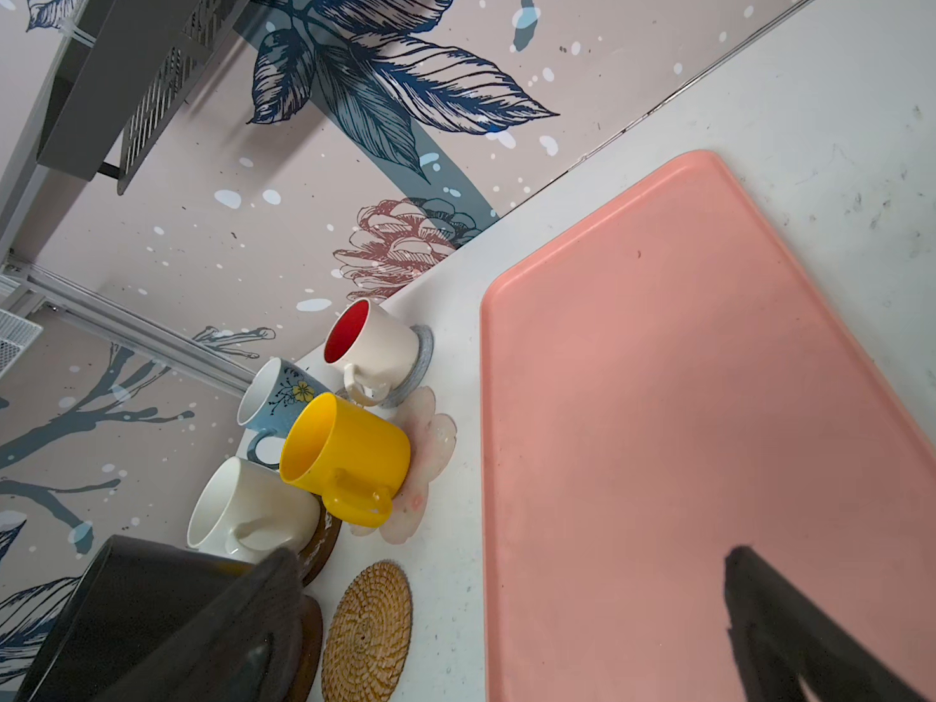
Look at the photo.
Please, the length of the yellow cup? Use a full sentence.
Tip to tip, the yellow cup measures about 12.0 cm.
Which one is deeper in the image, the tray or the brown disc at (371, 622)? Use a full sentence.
Comparing the tray and the brown disc at (371, 622), the more distant object is the brown disc.
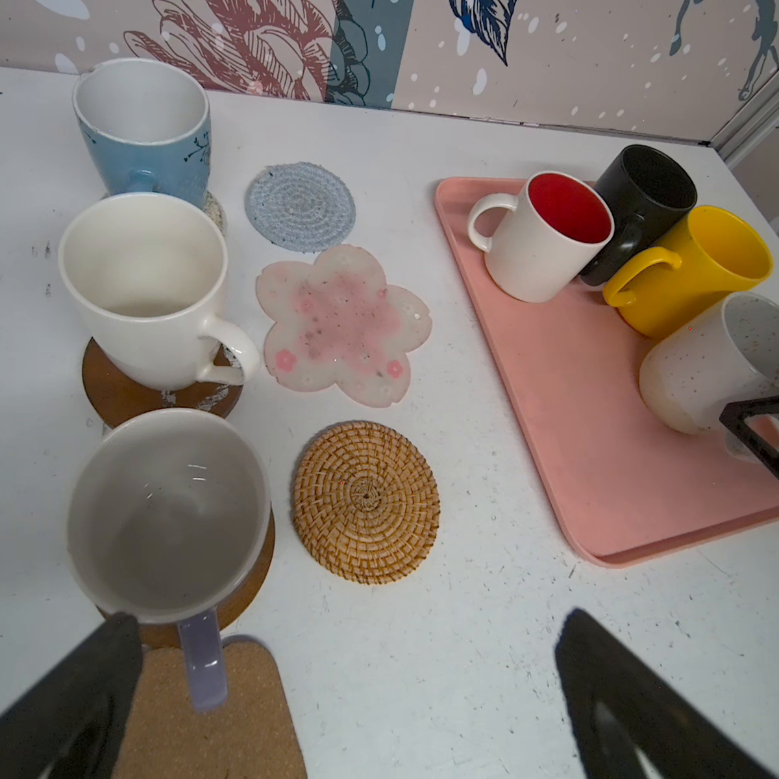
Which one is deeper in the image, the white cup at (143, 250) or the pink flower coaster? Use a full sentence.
Comparing the white cup at (143, 250) and the pink flower coaster, the more distant object is the pink flower coaster.
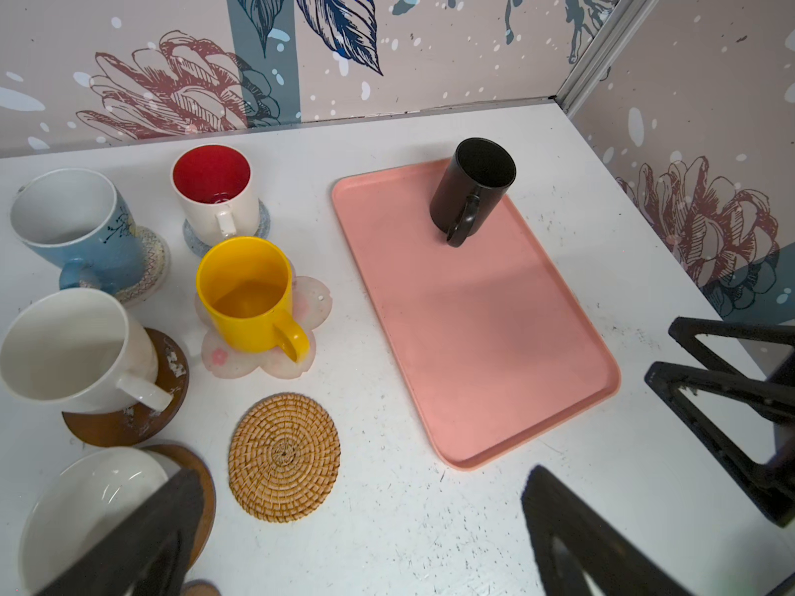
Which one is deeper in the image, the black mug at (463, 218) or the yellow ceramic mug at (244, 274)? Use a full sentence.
Comparing the black mug at (463, 218) and the yellow ceramic mug at (244, 274), the more distant object is the black mug.
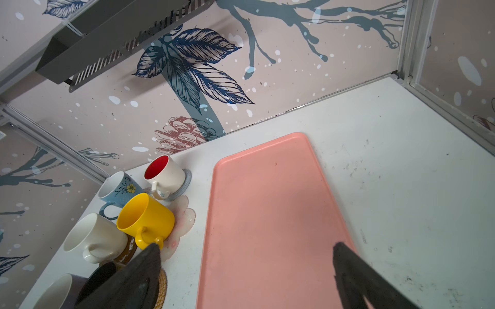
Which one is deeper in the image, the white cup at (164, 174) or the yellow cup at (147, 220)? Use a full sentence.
Comparing the white cup at (164, 174) and the yellow cup at (147, 220), the more distant object is the white cup.
